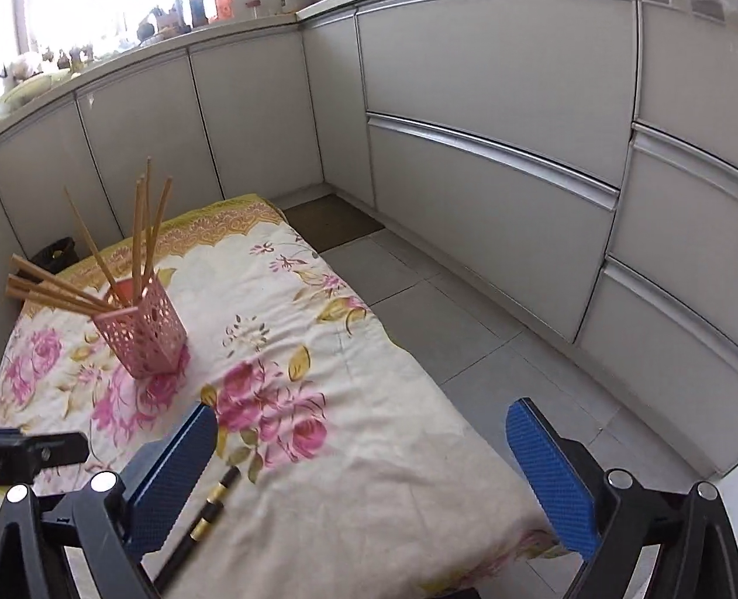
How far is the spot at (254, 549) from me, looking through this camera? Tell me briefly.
The spot at (254, 549) appears at a camera distance of 0.217m.
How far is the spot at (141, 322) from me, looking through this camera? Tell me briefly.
The spot at (141, 322) appears at a camera distance of 0.321m.
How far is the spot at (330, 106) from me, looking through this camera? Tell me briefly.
The spot at (330, 106) appears at a camera distance of 1.091m.
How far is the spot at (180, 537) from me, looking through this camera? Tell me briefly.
The spot at (180, 537) appears at a camera distance of 0.220m.
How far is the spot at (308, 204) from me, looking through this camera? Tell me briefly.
The spot at (308, 204) appears at a camera distance of 1.408m.
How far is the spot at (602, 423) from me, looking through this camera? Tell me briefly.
The spot at (602, 423) appears at a camera distance of 0.574m.
